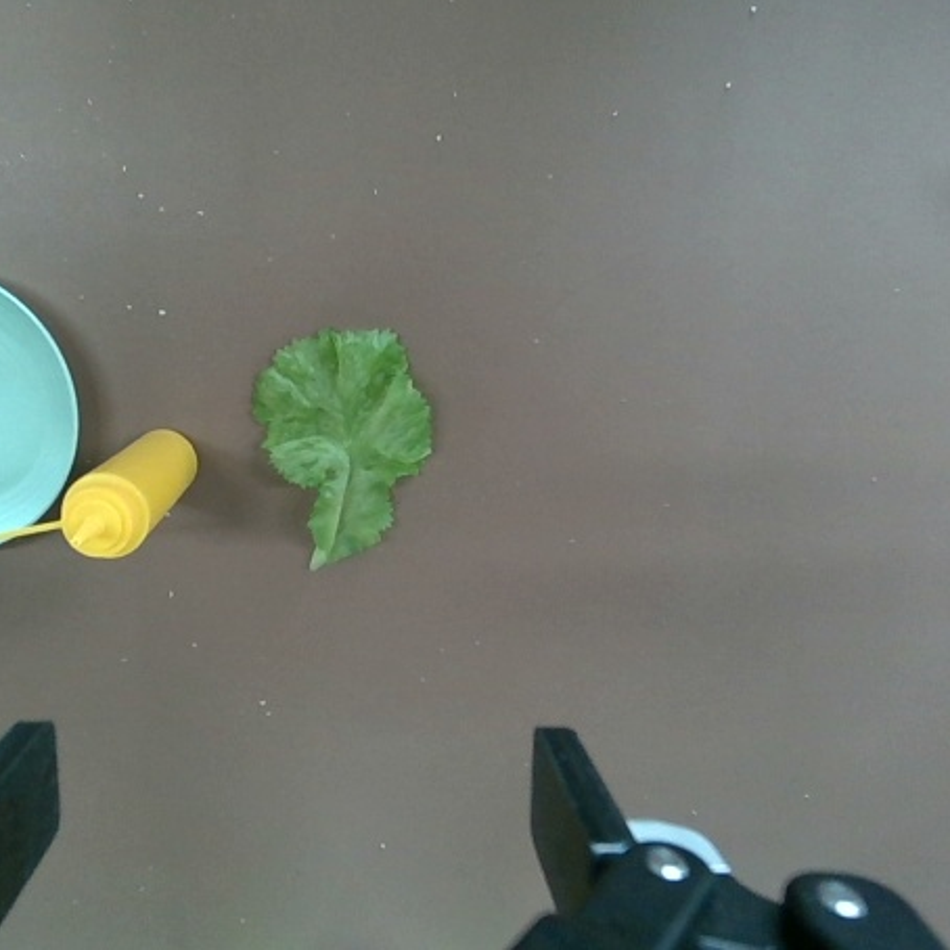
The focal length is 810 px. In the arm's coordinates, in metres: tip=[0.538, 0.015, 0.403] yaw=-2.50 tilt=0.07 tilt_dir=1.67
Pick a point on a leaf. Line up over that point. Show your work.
Leaf: pixel (344, 415)
Going straight down, the gripper lands at: (355, 438)
Gap right in the picture ≈ -0.008 m
Gap up in the picture ≈ 0.016 m
Picture right, in the arm's axes = (cos(yaw), sin(yaw)) = (cos(-2.50), sin(-2.50)) = (-0.801, -0.598)
Picture up, in the arm's axes = (-sin(yaw), cos(yaw)) = (0.598, -0.801)
Move = gap right × picture right + gap up × picture up = -0.008 × (-0.801, -0.598) + 0.016 × (0.598, -0.801) = (0.016, -0.008) m
New position = tip + move = (0.538, 0.015) + (0.016, -0.008) = (0.554, 0.007) m
Distance to move = √(0.016² + (-0.008)²) = 0.018 m
Lined up before the move (within 0.02 m)? 0.018 < 0.02, so yes
